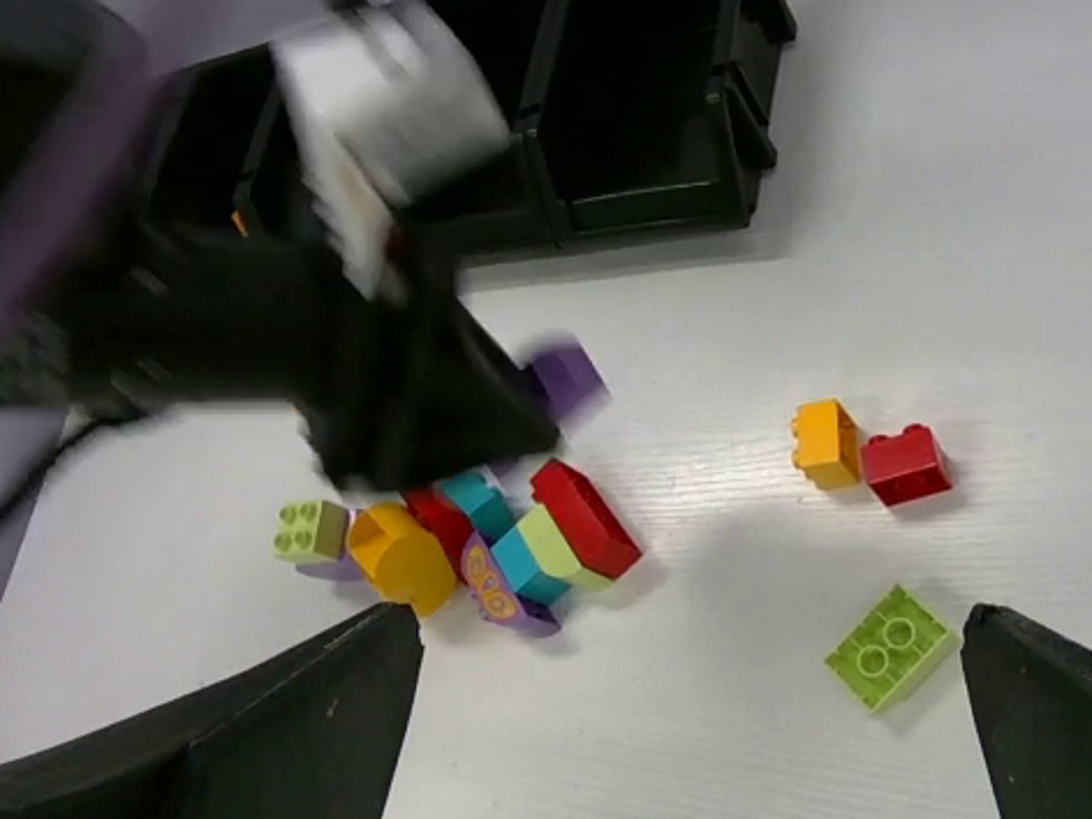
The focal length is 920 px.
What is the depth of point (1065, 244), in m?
0.423
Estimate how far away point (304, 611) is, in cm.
56.9
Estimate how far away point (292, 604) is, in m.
0.576
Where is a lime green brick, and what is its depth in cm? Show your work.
Position in the image: (891, 651)
Endpoints: (854, 691), (931, 614)
Apparent span = √((931 - 854)² + (691 - 614)²) = 109 px
Real span ≈ 4.5 cm
Distance from the camera = focal length × real span / apparent span = 920 × 4.5 / 109 = 38.0 cm
